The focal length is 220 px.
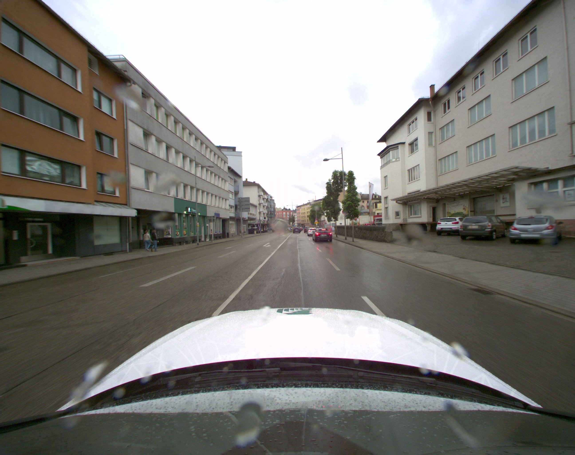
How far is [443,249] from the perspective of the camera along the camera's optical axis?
38.5ft

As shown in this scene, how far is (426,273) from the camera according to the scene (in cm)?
700

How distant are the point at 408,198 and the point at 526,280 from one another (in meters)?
28.5

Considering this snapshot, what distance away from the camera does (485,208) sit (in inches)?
908

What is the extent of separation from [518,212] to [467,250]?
9.50 meters

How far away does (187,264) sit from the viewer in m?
9.80

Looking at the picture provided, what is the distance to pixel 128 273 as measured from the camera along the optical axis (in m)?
8.44

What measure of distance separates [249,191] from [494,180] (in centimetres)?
6167

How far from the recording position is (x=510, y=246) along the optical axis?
36.2 feet

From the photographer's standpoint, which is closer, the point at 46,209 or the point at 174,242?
the point at 46,209

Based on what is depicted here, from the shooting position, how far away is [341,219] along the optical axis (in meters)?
77.2

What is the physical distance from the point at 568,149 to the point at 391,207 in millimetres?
21635

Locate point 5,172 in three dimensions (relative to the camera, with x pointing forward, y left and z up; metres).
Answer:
(9.33, 12.42, 2.31)

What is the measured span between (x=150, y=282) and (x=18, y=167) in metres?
9.90

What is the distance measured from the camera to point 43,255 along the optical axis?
11.9 metres

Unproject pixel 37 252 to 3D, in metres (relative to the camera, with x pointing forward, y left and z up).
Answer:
(12.78, 15.09, -1.51)

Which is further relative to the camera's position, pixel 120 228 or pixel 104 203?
pixel 120 228

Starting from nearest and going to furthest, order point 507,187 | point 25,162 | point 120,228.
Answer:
point 25,162, point 120,228, point 507,187

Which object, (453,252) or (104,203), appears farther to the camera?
(104,203)

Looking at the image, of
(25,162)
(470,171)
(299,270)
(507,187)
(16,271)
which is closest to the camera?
(299,270)

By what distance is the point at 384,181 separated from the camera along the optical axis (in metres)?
39.6

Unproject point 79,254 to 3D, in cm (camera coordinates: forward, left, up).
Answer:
(1284, 1268, -169)

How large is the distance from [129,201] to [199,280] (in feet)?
47.6
